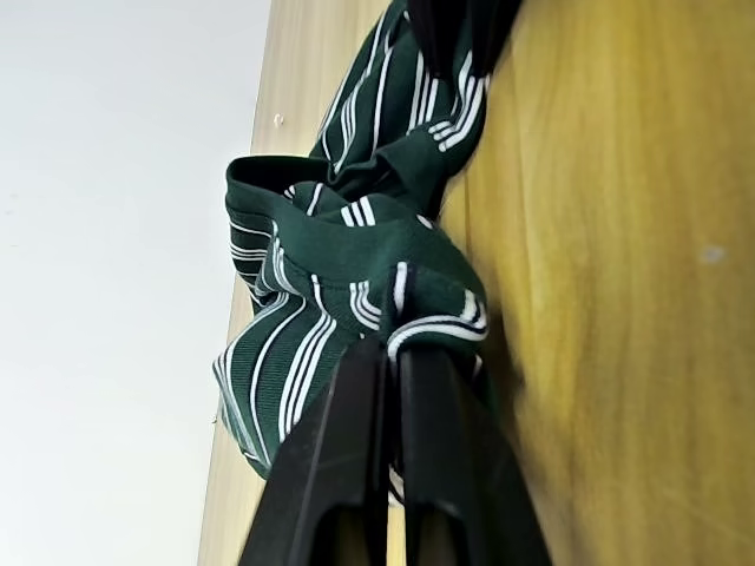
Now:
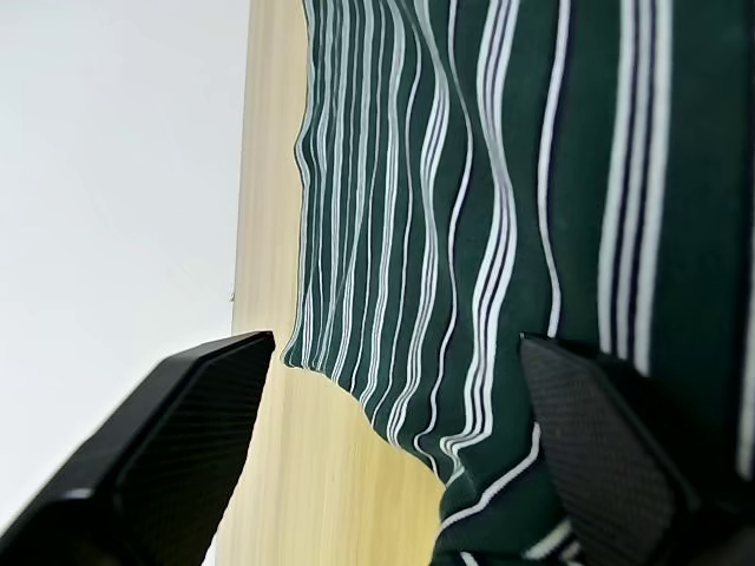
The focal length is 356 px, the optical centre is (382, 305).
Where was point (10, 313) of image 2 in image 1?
out of view
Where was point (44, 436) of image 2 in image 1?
out of view
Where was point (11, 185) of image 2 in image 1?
out of view
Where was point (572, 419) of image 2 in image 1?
on the gripper
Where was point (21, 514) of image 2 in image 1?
on the gripper
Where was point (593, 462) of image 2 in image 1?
on the gripper
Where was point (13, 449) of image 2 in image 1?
out of view
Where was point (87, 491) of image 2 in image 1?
on the gripper
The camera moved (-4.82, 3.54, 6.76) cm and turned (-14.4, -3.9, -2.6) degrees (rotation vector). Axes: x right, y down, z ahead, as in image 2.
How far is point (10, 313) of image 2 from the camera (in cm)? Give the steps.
Same point in image 1: out of view, so can't triangulate
Depth ≈ 56.0 cm
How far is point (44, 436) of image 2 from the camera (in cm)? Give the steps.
Same point in image 1: out of view, so can't triangulate
Depth ≈ 59.8 cm
